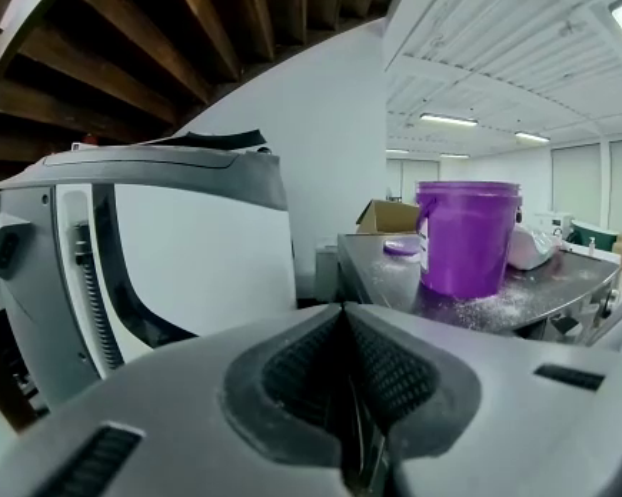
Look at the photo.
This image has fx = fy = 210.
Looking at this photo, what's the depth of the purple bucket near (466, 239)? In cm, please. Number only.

24.5

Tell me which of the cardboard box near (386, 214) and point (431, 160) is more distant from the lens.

point (431, 160)

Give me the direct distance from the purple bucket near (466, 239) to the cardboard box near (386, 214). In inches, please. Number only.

36.4

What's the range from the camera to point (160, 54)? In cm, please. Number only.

67.5

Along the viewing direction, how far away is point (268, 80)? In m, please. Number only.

1.238

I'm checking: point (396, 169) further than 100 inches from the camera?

yes

